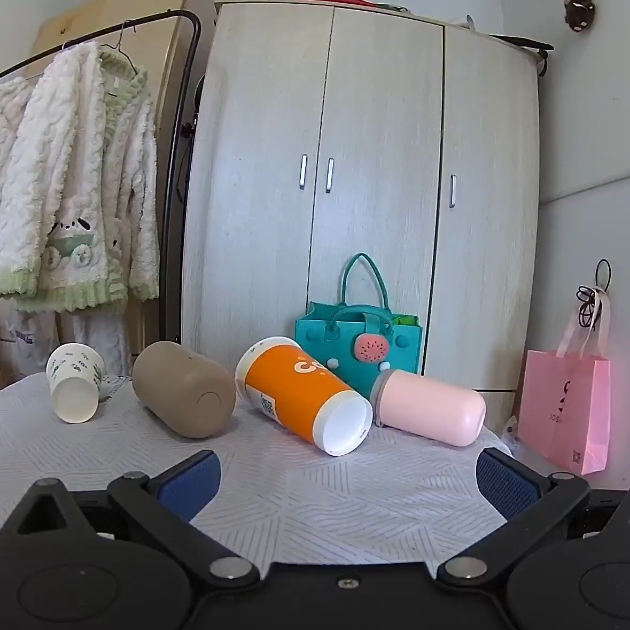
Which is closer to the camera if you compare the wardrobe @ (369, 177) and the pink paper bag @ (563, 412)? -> pink paper bag
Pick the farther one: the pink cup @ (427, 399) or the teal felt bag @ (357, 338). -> teal felt bag
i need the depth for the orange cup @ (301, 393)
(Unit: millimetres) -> 356
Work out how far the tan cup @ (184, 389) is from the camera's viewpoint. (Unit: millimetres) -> 328
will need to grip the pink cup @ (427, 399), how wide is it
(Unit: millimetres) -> 59
